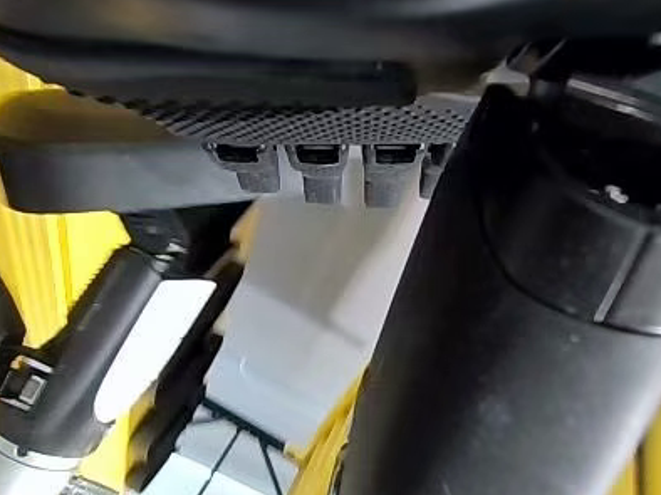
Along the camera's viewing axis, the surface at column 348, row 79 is 64 mm out.
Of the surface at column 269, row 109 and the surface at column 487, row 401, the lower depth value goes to the surface at column 487, row 401.
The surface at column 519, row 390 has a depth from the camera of 67 mm.
